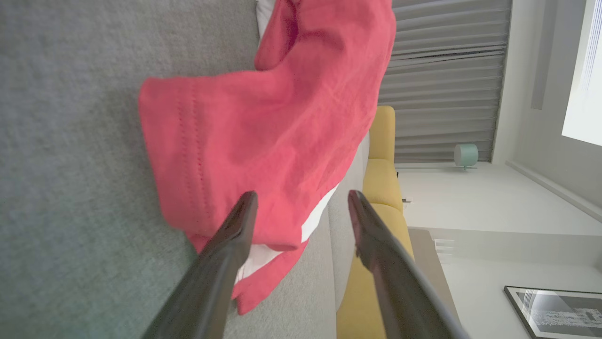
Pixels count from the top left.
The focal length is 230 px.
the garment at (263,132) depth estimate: 11 cm
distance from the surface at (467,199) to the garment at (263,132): 272 cm
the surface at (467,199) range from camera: 225 cm
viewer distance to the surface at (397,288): 6 cm
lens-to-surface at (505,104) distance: 289 cm
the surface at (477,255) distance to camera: 182 cm
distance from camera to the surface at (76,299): 7 cm
